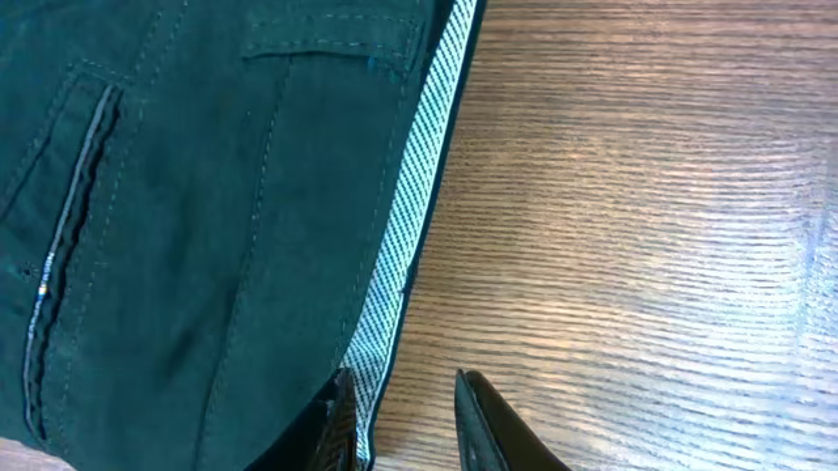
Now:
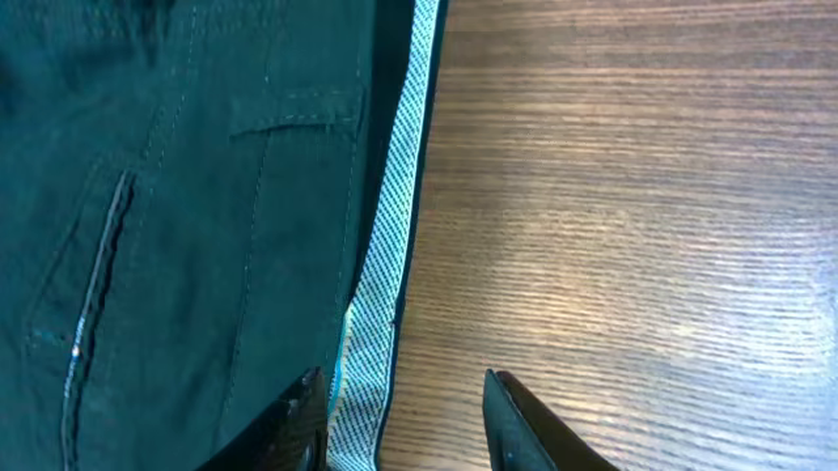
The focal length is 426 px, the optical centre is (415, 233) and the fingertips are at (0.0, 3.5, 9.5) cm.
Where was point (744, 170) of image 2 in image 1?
[723, 89]
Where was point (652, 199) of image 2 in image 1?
[627, 123]
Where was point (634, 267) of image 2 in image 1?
[606, 197]
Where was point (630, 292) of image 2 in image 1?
[602, 224]
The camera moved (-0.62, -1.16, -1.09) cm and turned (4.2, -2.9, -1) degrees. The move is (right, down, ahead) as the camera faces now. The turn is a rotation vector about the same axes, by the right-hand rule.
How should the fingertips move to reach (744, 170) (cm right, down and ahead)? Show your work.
Match in image 1: (723, 89)
Lens distortion: small
Corrected for the turn = (723, 89) rotated by (-4.2, 2.9, 1) degrees = (752, 124)
Parallax in y = 124 - 170 = -46 px
Pixels from centre = 124 - 233 = -109 px
Depth = (focal length * move down - pixels from centre * move ahead) / parallax = (426 * (-1.16) - (-109) * (-1.09)) / (-46) = (-494.16 - 118.81) / (-46) = -612.97 / (-46) = 13.3 cm
Right of the camera = (x - centre x) * depth / focal length = (744 - 415) * 13.3 / 426 = 10.3 cm
Down from the camera = (y - centre y) * depth / focal length = (170 - 233) * 13.3 / 426 = -2.0 cm
From the fingertips = (right, down, depth) - fingertips = (10.3, -2.0, 13.3) - (0.0, 3.5, 9.5) = (10.3, -5.5, 3.8) cm
Would the fingertips close on that exact spot? no
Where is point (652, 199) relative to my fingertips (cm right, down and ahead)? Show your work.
Match in image 1: (627, 123)
Lens distortion: small
Corrected for the turn = (627, 123) rotated by (-4.2, 2.9, 1) degrees = (653, 157)
Parallax in y = 157 - 199 = -42 px
Pixels from centre = 157 - 233 = -76 px
Depth = (focal length * move down - pixels from centre * move ahead) / parallax = (426 * (-1.16) - (-76) * (-1.09)) / (-42) = (-494.16 - 82.84) / (-42) = -577 / (-42) = 13.7 cm
Right of the camera = (x - centre x) * depth / focal length = (652 - 415) * 13.7 / 426 = 7.6 cm
Down from the camera = (y - centre y) * depth / focal length = (199 - 233) * 13.7 / 426 = -1.1 cm
From the fingertips = (right, down, depth) - fingertips = (7.6, -1.1, 13.7) - (0.0, 3.5, 9.5) = (7.6, -4.6, 4.2) cm
Would the fingertips close on that exact spot? no
